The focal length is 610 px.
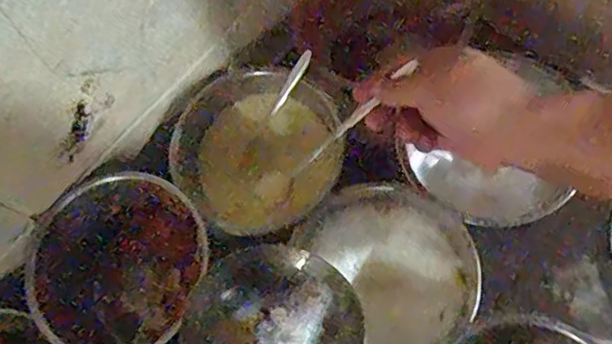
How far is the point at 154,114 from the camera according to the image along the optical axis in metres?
0.541

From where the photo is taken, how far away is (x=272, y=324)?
469 millimetres

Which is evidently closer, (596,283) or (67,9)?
(67,9)

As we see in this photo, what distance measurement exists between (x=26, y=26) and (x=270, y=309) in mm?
266

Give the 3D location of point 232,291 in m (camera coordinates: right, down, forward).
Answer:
(-0.059, 0.096, 0.489)

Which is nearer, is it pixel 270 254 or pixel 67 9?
pixel 67 9

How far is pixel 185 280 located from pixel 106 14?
0.216 metres

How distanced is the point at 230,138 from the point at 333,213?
12.4 cm

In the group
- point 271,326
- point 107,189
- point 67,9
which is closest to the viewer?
point 67,9

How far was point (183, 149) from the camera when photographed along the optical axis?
548 millimetres

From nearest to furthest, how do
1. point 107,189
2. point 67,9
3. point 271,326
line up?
point 67,9
point 271,326
point 107,189

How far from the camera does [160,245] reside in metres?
0.509

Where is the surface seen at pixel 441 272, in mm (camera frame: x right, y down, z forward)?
(114, 85, 515)

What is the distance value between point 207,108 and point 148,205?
0.110 metres

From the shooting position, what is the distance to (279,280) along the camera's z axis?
1.596 ft

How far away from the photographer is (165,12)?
1.596 ft

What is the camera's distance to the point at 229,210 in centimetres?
54.2

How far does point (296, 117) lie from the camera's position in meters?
0.590

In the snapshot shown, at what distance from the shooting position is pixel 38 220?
20.40 inches

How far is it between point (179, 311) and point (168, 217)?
79 mm

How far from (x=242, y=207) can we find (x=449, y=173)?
0.191 m

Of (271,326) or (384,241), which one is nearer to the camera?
(271,326)

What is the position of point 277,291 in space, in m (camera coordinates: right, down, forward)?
(-0.023, 0.095, 0.483)
